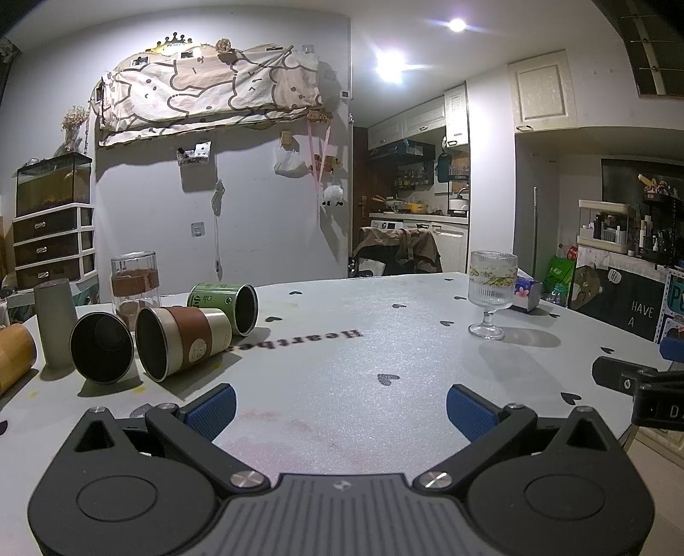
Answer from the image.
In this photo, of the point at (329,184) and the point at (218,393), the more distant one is the point at (329,184).
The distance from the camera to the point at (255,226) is 49.5 inches.
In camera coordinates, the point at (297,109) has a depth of 44.3 inches.
